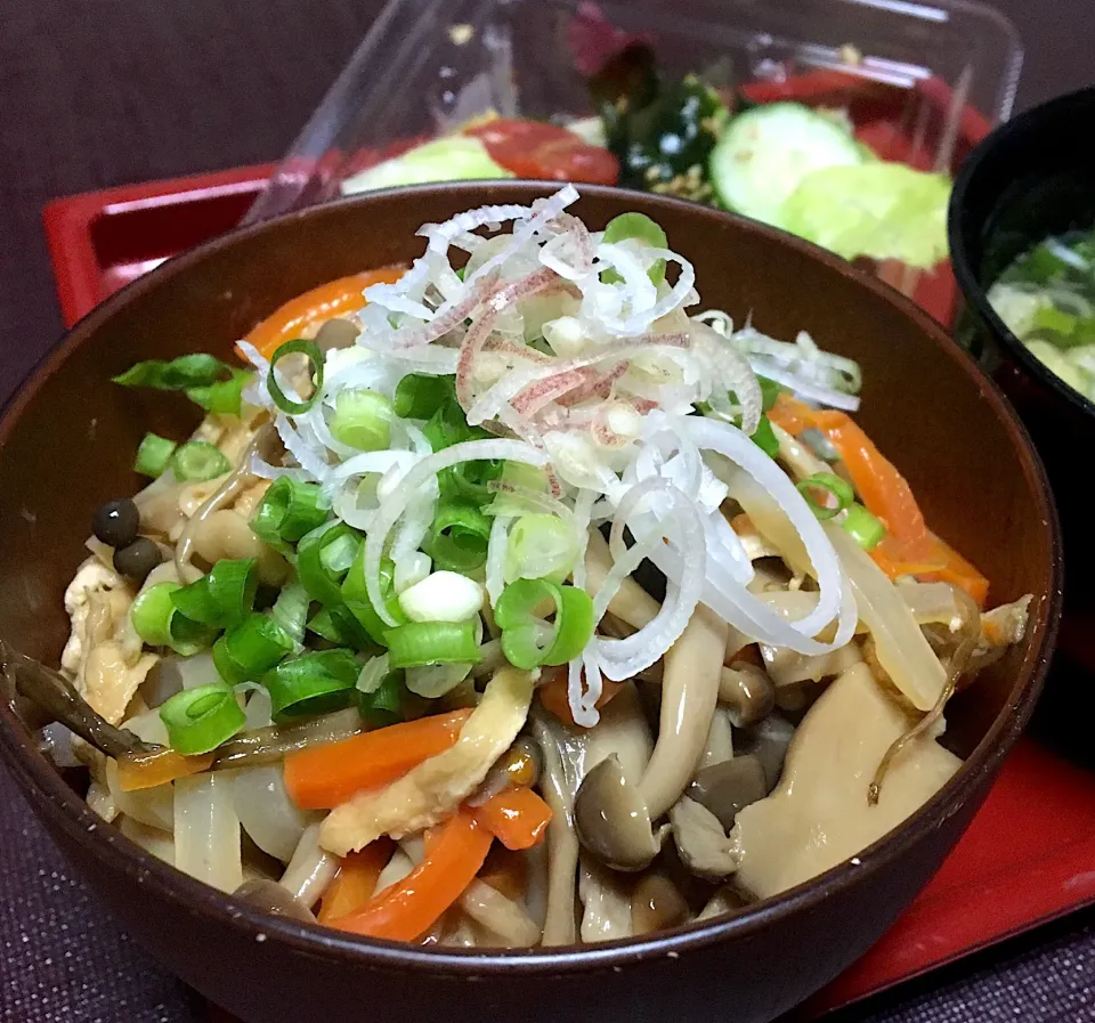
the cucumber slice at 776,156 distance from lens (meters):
0.35
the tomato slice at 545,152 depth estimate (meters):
0.34
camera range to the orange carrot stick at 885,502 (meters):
0.23
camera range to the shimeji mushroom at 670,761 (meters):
0.19
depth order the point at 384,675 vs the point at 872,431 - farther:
point at 872,431
